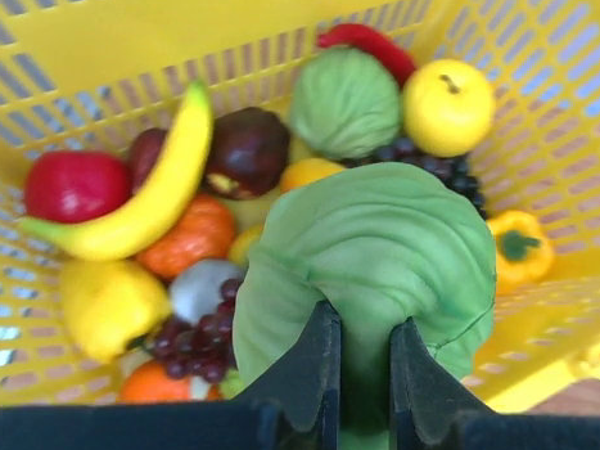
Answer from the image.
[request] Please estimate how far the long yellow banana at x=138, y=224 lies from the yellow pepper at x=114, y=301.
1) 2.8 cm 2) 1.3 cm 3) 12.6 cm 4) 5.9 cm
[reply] 4) 5.9 cm
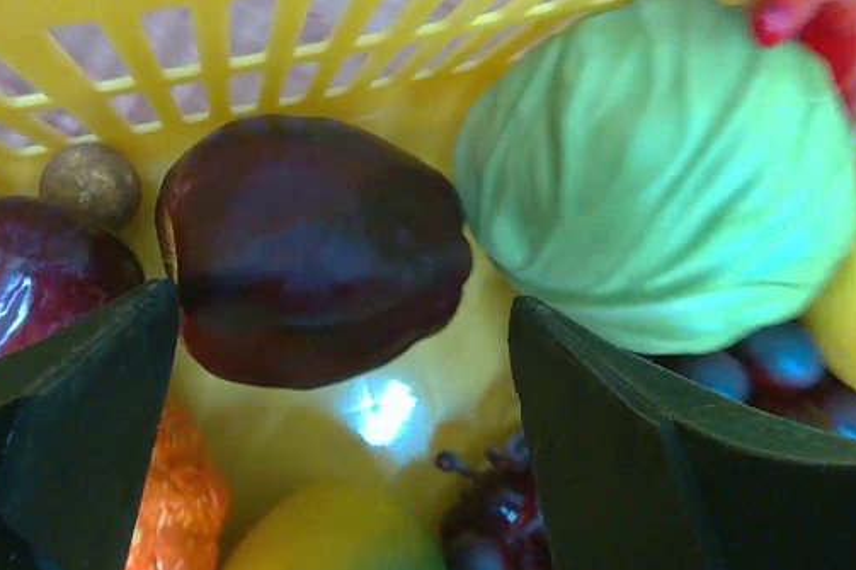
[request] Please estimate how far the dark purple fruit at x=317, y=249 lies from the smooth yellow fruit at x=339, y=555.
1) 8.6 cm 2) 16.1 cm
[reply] 1) 8.6 cm
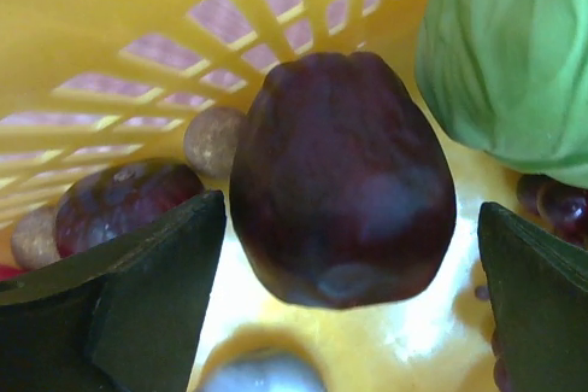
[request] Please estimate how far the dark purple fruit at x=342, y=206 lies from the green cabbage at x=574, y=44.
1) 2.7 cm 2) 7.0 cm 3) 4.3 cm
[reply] 2) 7.0 cm
